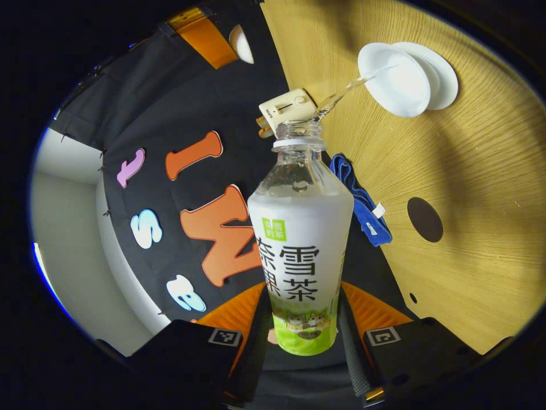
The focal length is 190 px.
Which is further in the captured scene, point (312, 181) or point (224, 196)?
point (224, 196)

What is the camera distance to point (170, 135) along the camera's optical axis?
0.662m

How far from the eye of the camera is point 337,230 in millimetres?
81

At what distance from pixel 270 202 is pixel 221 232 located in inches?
23.28

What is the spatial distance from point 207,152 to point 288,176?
0.666 m

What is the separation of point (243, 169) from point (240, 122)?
0.668ft

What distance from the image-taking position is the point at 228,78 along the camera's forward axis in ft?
1.737

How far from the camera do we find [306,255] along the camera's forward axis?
80 millimetres

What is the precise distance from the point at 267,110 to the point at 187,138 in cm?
40.0

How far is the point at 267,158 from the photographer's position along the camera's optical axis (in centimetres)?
63.8

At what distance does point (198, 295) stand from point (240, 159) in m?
0.661

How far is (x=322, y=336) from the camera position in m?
0.097

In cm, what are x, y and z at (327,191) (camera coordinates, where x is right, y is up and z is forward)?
(2.4, 0.7, 7.9)

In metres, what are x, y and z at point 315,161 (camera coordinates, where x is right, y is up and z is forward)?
(0.022, 0.026, 0.091)

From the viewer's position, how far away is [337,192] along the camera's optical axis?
0.080 meters

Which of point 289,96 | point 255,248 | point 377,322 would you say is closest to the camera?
point 377,322

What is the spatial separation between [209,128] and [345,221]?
2.312 feet

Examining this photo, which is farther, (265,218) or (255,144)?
(255,144)

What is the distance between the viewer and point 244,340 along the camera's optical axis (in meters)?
0.065

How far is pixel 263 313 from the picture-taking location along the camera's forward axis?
3.79 inches

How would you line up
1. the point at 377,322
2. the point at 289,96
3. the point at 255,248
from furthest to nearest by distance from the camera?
the point at 255,248, the point at 289,96, the point at 377,322

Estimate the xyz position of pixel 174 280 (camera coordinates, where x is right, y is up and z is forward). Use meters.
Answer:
(-0.481, -0.393, 0.705)

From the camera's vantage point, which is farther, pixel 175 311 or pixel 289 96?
pixel 175 311
